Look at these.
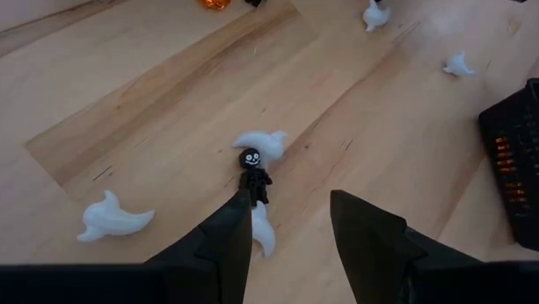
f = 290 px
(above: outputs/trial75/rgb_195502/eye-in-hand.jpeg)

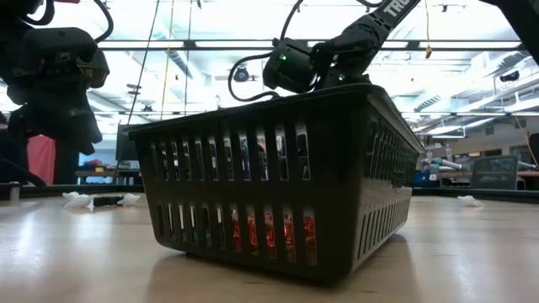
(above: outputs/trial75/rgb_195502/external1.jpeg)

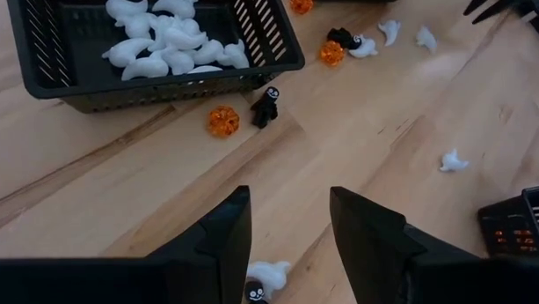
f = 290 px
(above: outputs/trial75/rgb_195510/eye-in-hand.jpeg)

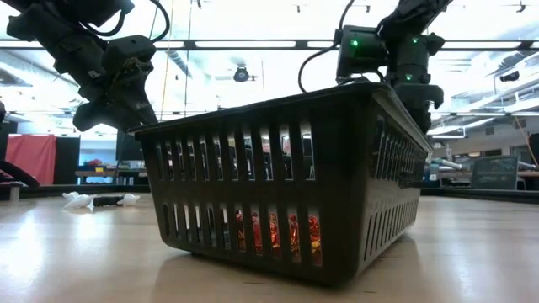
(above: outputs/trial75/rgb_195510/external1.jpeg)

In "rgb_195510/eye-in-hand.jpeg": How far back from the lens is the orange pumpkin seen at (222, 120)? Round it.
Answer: About 21 centimetres
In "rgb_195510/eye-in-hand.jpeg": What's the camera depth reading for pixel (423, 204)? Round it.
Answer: About 27 centimetres
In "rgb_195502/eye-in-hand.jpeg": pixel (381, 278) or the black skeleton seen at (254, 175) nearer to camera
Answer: Pixel (381, 278)
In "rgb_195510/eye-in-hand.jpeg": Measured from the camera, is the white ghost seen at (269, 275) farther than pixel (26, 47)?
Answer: Yes
